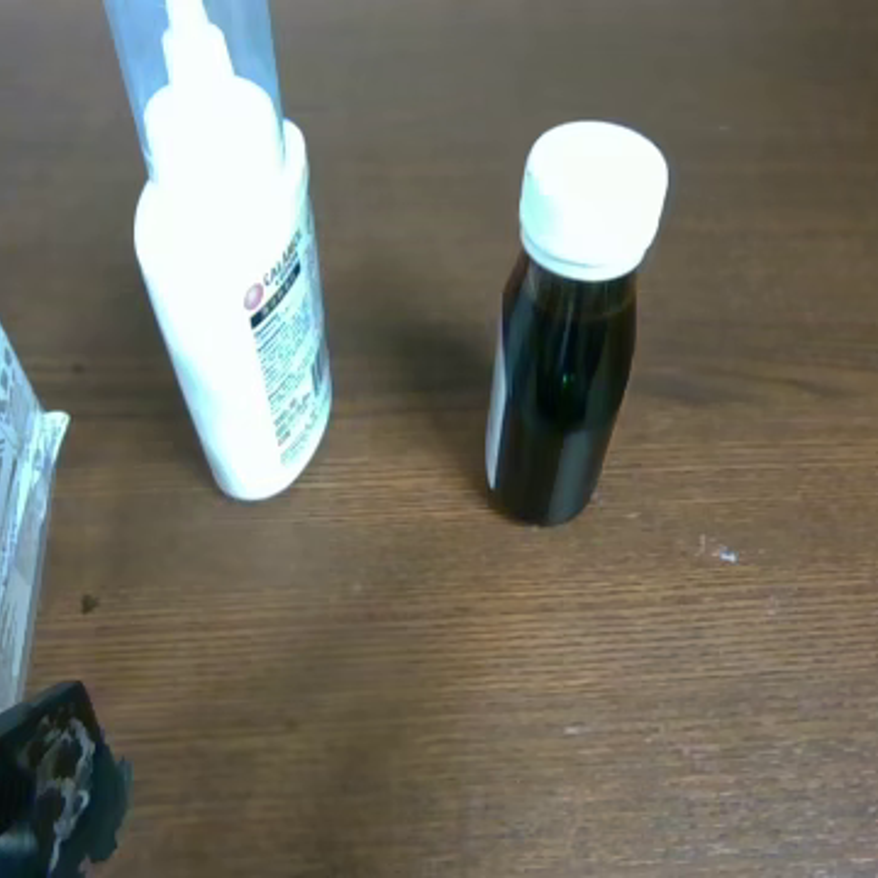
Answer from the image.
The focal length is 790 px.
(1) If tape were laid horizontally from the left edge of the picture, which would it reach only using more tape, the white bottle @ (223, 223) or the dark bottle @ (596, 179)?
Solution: the dark bottle
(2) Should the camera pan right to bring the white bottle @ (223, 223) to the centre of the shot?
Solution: no
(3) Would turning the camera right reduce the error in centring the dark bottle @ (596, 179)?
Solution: yes
